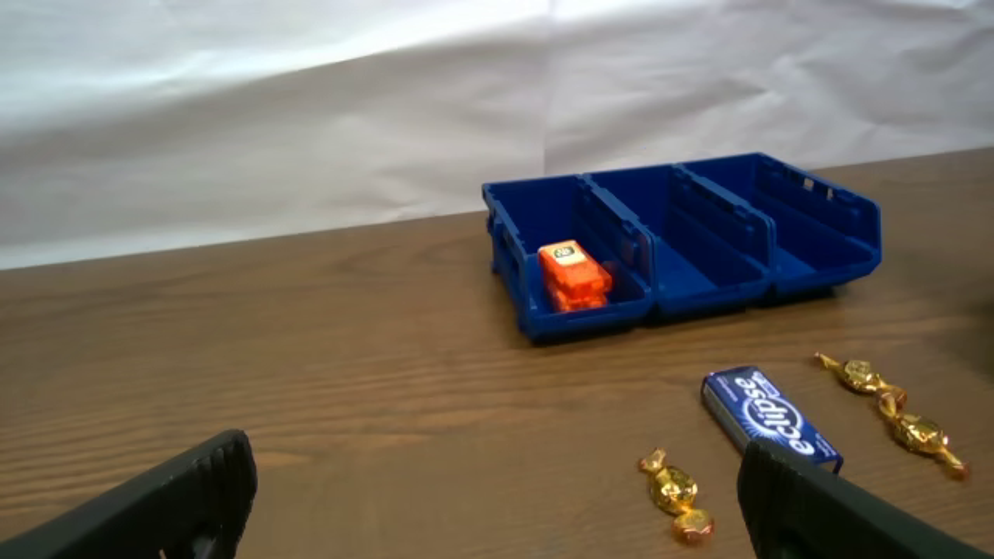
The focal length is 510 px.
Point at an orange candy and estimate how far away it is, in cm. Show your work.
Pixel: (573, 275)
Opposite edges: (545, 283), (603, 267)
Size in the image = √((603 − 545)² + (283 − 267)²) = 60 px
Real size ≈ 4.8 cm
Distance from the camera = focal length × real size ÷ size in the image = 510 × 4.8 ÷ 60 = 40.8 cm
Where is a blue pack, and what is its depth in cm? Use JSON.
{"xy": [771, 418], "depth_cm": 29.2}
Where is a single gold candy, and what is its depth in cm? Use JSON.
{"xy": [673, 489], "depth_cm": 26.9}
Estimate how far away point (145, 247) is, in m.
0.58
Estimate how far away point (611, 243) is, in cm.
42.7
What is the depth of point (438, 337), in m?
0.41
